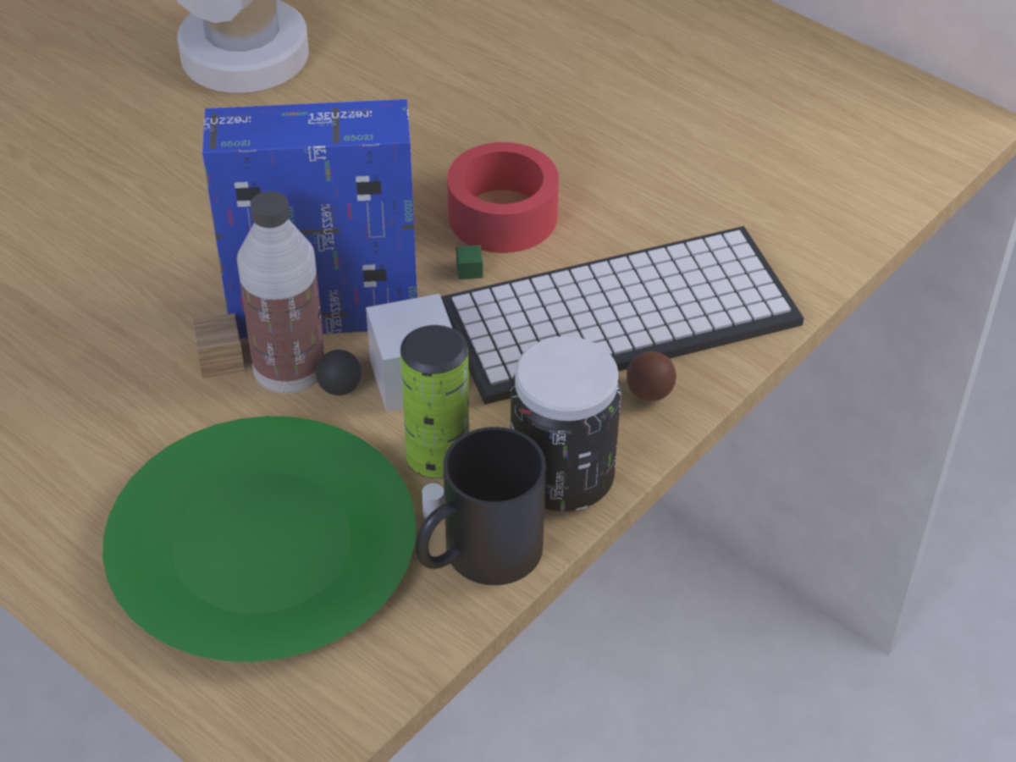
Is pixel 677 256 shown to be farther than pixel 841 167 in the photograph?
No

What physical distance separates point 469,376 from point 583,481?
7.24 inches

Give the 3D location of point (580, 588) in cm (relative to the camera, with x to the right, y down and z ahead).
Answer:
(10.5, 30.1, 252.4)

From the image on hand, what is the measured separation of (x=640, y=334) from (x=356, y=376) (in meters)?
0.25

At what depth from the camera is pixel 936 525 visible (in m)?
2.61

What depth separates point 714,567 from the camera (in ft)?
8.37

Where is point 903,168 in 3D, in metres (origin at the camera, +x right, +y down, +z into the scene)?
(0.390, -0.209, 1.710)

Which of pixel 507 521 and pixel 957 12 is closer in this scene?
pixel 507 521

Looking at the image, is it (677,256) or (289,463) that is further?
(677,256)

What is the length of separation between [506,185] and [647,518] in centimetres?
103.5

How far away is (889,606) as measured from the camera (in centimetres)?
238.0

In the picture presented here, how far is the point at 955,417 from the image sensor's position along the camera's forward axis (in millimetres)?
2083

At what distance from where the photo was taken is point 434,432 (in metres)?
1.39

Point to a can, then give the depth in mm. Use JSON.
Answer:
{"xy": [433, 395], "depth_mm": 1356}

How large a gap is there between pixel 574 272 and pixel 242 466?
0.36 meters

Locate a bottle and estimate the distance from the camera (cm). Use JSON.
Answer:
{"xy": [280, 298], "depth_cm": 141.7}

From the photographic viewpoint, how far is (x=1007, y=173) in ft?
5.98

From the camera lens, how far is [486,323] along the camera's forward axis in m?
1.54

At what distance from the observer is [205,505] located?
1408mm
